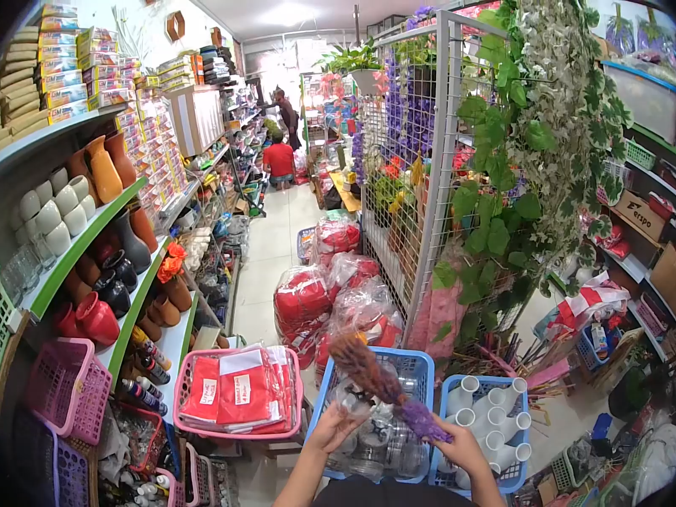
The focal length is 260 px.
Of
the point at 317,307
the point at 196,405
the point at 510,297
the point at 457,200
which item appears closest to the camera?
the point at 457,200

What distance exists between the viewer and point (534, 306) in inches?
66.23

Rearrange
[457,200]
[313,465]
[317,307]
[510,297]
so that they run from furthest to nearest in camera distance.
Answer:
1. [317,307]
2. [510,297]
3. [457,200]
4. [313,465]

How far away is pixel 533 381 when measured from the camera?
32.78 inches

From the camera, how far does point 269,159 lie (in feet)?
11.621

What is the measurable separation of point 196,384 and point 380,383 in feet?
2.263

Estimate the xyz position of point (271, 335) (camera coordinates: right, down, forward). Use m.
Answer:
(-0.526, 0.645, 1.923)

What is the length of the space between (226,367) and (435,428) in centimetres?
66.8

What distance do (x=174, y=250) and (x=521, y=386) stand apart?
1.545 m

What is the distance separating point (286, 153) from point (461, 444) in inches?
141.68

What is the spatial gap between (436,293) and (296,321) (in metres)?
0.975

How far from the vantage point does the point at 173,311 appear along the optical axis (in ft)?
3.750

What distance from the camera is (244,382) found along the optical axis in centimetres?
70.9

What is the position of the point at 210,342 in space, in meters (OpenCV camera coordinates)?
(-0.814, 0.564, 1.429)

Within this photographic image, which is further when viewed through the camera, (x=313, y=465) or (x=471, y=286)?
(x=471, y=286)

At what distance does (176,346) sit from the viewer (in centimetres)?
108.0

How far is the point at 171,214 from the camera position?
1.215 m

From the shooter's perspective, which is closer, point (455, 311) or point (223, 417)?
point (223, 417)

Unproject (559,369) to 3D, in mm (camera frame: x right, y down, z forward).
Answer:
(978, 527, 744)

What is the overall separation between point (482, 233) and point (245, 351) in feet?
2.729

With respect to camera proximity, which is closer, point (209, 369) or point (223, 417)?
point (223, 417)

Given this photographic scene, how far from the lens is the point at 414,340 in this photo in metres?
0.987

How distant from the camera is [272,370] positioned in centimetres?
74.0
